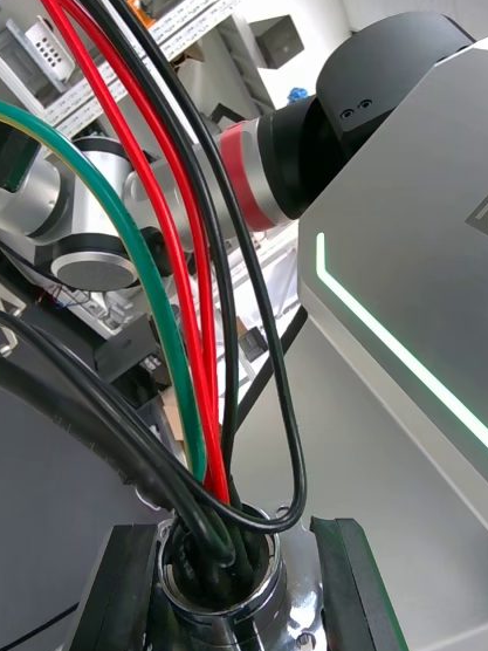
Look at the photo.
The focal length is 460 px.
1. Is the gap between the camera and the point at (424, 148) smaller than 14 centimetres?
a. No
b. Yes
a
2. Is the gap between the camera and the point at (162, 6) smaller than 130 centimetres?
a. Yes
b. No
b
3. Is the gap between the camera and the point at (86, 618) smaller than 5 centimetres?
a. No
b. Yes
a
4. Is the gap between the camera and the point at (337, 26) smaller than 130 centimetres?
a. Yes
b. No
b
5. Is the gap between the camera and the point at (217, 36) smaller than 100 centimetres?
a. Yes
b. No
b
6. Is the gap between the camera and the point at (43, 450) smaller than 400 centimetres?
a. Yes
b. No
a
